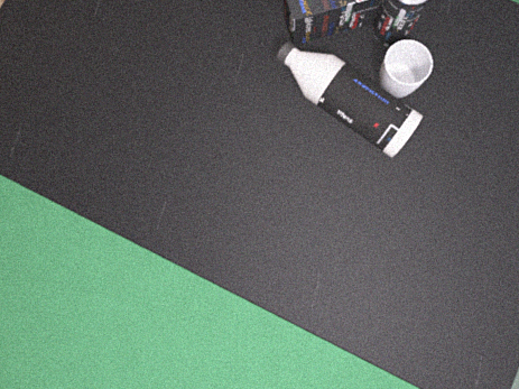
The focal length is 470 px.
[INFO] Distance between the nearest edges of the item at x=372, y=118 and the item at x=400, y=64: 0.007 meters
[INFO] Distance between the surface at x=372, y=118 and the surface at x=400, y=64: 0.123 meters
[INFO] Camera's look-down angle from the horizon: 83 degrees
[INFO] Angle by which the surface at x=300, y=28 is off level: 90 degrees
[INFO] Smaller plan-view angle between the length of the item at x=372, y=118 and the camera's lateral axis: 37 degrees
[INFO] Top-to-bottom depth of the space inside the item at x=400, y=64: 0.067 meters
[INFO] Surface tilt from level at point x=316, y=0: 0 degrees
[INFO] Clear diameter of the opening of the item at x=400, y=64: 0.058 meters
